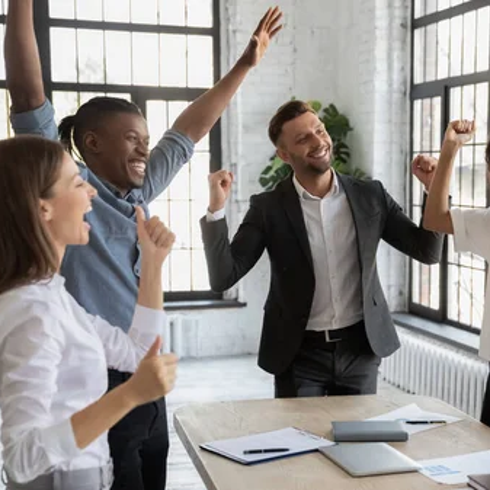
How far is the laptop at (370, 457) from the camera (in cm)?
202.9
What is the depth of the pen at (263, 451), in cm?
209.8
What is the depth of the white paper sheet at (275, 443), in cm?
215.2
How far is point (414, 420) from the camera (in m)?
2.453
